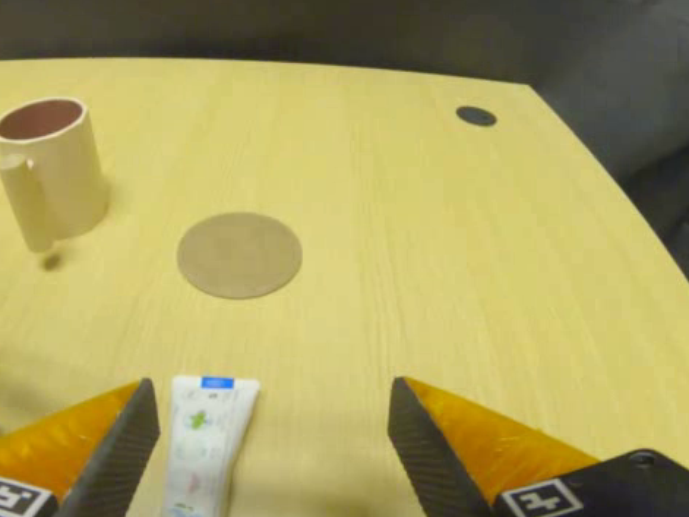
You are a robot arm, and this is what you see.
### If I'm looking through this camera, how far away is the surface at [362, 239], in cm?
roughly 35.9cm

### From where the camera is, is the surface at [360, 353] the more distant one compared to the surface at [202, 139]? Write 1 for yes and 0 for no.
0

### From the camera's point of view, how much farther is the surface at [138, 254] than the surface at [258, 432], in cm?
roughly 8.1cm

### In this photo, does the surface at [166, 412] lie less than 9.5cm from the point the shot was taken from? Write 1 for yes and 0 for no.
0

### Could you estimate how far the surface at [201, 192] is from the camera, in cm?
roughly 37.7cm

